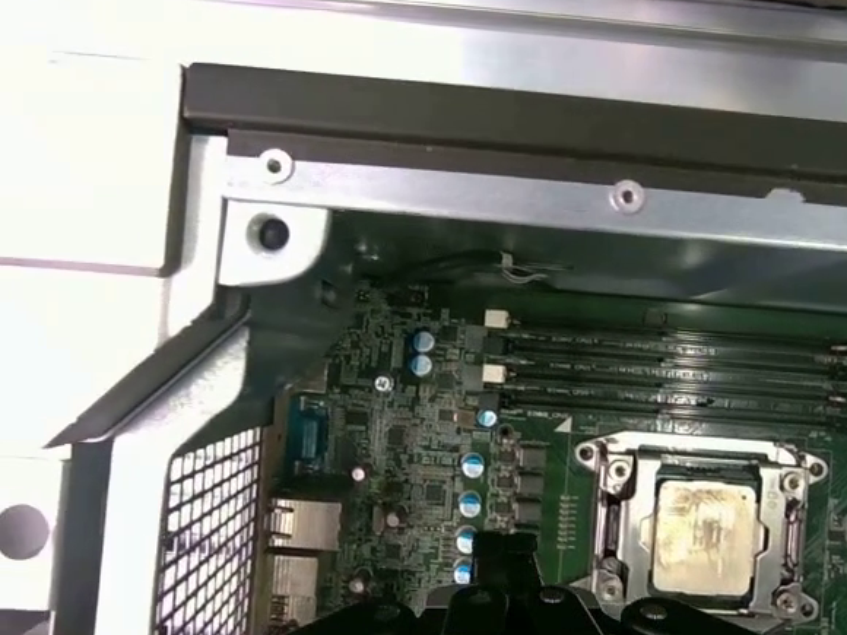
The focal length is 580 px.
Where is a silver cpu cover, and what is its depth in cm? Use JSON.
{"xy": [698, 518], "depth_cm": 22.2}
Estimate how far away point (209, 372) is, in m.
0.10
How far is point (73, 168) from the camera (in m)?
0.08
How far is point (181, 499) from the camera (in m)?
0.14
